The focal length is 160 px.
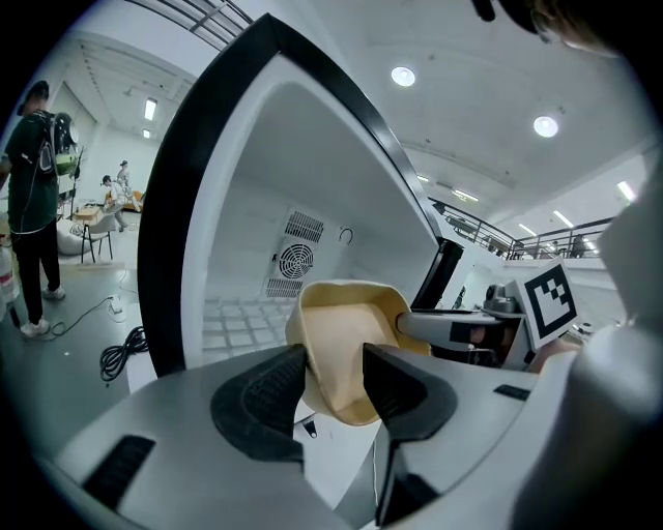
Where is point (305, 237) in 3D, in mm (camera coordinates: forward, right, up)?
(329, -65, 66)

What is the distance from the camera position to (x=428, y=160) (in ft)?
13.500

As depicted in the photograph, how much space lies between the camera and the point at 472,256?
3.128 meters

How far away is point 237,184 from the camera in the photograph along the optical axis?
0.203m

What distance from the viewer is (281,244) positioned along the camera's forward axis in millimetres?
295

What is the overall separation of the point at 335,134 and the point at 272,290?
0.309 metres

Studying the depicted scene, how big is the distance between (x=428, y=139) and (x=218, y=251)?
562.2 cm

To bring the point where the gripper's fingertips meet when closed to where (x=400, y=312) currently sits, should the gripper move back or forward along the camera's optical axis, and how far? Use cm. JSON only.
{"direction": "forward", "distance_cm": 5.5}

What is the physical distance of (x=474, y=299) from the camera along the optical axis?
4081mm

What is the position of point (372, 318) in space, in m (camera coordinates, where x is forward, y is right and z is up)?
(0.158, 0.039, -0.053)

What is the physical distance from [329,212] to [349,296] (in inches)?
9.69

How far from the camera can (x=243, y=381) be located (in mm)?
49

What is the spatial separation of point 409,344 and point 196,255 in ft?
0.617

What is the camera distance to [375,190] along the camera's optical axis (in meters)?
0.156

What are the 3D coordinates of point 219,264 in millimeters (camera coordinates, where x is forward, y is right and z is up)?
(233, -200, 6)

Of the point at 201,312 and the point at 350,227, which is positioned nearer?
the point at 201,312

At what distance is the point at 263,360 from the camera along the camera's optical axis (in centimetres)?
6.7

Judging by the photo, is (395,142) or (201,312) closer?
(201,312)

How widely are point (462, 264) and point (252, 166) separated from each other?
4.296 meters

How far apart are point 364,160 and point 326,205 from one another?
223 millimetres

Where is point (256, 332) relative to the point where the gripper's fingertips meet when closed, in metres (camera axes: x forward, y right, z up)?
(0.094, -0.122, -0.041)

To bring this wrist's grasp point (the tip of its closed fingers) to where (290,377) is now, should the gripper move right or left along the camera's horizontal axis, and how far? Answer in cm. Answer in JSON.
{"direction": "left", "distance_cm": 3.3}

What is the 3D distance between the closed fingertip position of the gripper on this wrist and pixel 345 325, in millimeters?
30

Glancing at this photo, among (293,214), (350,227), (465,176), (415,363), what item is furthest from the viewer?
(465,176)

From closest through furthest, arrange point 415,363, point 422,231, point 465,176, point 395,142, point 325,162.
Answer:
point 415,363 → point 395,142 → point 325,162 → point 422,231 → point 465,176

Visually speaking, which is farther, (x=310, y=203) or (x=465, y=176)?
(x=465, y=176)

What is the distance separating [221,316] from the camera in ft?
0.662
